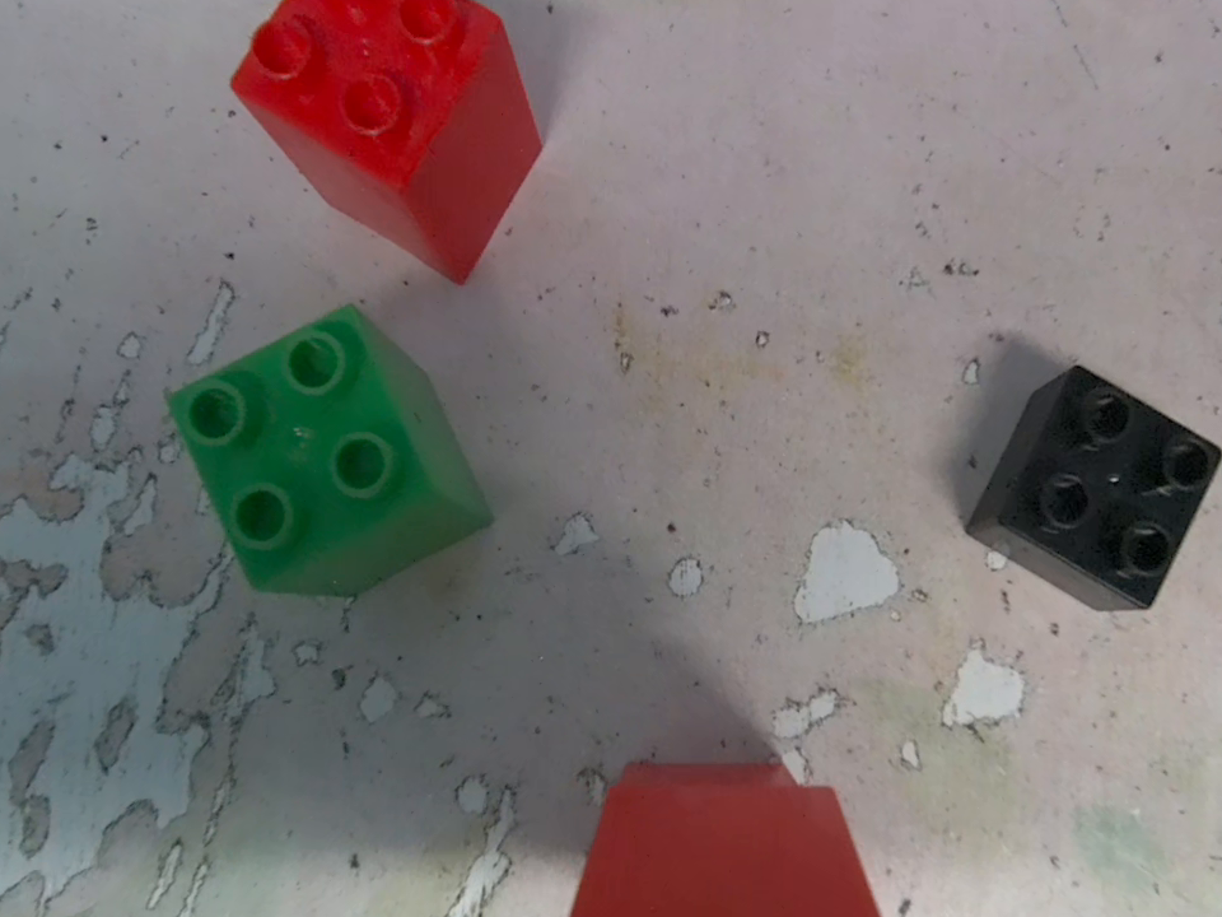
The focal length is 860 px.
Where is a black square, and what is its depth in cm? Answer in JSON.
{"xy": [1096, 490], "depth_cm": 15.3}
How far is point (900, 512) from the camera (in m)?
0.17
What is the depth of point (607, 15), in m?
0.17
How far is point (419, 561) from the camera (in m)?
0.17
